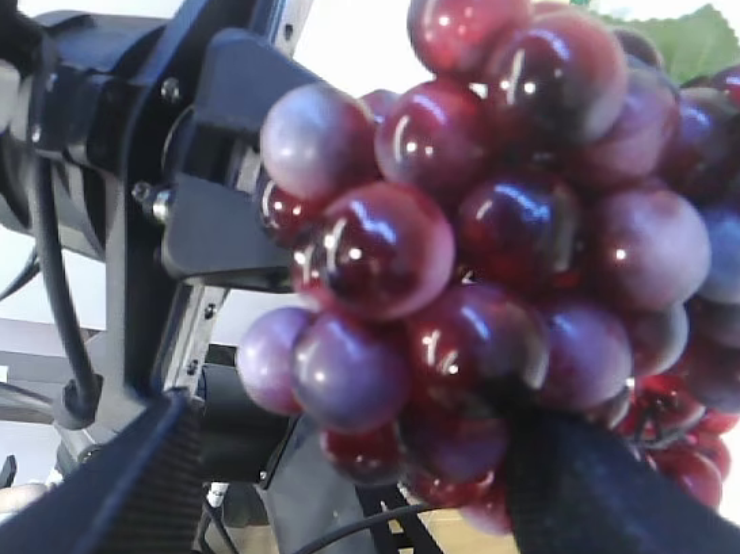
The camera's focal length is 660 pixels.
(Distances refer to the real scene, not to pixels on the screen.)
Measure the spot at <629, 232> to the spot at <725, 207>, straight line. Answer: 23mm
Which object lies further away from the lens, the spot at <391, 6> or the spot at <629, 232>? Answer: The spot at <391, 6>
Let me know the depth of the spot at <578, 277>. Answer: 109mm
